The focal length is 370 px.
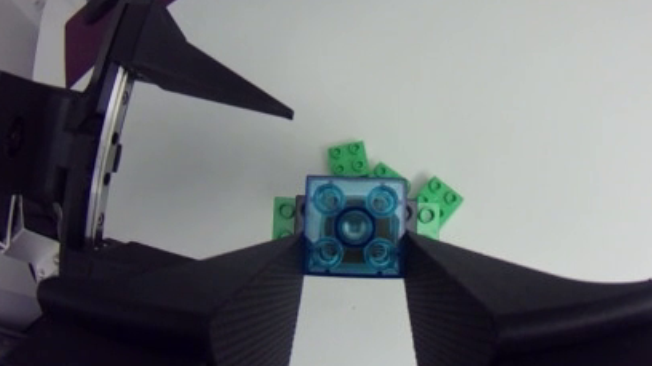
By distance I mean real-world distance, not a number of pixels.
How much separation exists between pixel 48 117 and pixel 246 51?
31.3 centimetres

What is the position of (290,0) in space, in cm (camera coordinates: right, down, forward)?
(-5.0, -23.0, 42.2)

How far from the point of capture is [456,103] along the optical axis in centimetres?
32.2

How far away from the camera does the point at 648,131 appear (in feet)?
0.855

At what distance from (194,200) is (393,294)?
0.689 feet

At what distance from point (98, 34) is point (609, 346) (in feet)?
2.339

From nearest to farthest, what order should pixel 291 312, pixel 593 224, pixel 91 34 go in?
1. pixel 291 312
2. pixel 593 224
3. pixel 91 34

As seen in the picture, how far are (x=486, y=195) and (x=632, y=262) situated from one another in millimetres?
156

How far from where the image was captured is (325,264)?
108 mm

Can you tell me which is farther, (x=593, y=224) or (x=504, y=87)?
(x=504, y=87)

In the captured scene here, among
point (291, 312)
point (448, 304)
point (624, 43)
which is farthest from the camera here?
point (624, 43)

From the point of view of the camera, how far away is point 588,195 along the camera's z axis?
0.858ft

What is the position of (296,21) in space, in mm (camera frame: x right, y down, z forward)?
(-38, -191, 405)

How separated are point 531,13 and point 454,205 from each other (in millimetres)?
260

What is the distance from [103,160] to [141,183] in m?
0.248

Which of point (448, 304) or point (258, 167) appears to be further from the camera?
point (258, 167)

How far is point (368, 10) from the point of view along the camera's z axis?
0.388 meters

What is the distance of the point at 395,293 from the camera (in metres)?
0.278

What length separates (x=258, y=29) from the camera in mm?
415

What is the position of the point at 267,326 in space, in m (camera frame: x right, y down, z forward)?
(-0.012, 0.029, 0.069)

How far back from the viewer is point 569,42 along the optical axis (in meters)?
0.315

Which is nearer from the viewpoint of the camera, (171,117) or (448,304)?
(448,304)

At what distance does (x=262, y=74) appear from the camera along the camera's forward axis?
1.265ft
